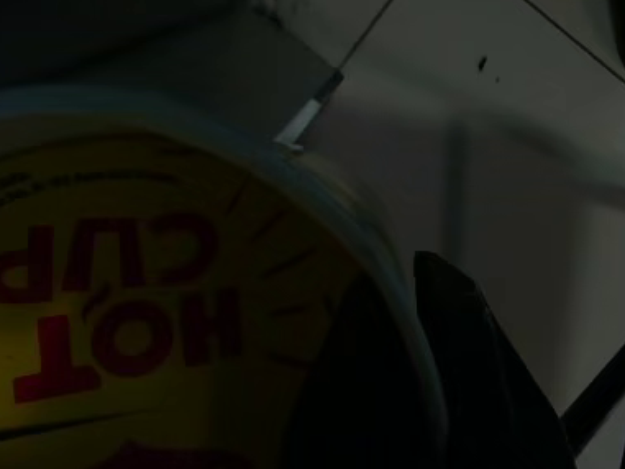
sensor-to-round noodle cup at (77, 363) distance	10.8 cm
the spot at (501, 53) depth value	60.2 cm
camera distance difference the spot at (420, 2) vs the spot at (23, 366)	49.2 cm
